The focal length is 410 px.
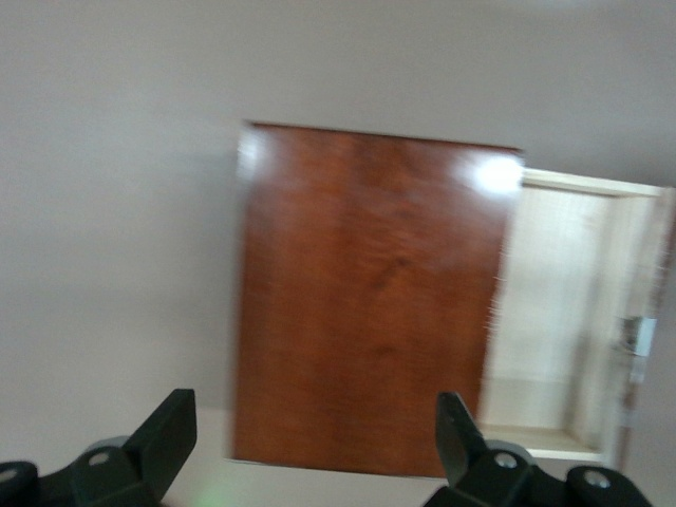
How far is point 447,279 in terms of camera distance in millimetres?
392

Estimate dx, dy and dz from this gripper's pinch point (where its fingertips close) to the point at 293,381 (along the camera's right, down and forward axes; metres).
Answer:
(-0.038, 0.061, 0.244)

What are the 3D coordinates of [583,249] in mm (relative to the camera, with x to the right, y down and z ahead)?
(292, -10, 491)

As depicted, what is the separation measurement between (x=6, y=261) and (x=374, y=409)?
0.593 meters

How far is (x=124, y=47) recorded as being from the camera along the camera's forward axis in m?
0.568

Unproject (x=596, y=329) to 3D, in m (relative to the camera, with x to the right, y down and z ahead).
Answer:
(0.309, 0.086, 0.492)

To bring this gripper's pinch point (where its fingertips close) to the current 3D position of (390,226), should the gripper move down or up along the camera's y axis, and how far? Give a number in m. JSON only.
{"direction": "up", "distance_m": 0.092}

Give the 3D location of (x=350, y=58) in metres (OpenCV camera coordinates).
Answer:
(0.012, -0.277, 0.565)

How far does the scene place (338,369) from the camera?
406 millimetres

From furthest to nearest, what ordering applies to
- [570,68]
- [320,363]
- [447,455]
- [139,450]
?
[570,68]
[320,363]
[447,455]
[139,450]

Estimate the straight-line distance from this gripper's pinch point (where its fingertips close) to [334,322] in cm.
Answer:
23.5

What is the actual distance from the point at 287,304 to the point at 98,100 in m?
0.437

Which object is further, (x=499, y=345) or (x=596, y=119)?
(x=596, y=119)

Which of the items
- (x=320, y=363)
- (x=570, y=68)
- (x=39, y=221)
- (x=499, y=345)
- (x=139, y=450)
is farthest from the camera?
(x=39, y=221)

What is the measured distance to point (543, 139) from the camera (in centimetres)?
57.7

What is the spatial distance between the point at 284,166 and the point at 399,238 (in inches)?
5.00

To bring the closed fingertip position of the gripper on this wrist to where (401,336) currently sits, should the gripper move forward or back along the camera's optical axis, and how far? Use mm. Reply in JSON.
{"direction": "forward", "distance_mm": 236}

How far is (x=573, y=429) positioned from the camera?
513mm

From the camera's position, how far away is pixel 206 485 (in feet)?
2.167

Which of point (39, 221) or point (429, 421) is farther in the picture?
point (39, 221)

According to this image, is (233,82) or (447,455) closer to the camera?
(447,455)

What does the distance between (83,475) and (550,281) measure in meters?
0.511

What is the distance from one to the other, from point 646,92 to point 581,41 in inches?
4.60

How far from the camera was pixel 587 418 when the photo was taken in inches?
19.35

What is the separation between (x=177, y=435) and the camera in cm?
13.4

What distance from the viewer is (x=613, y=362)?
1.530 ft

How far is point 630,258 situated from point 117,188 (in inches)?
26.54
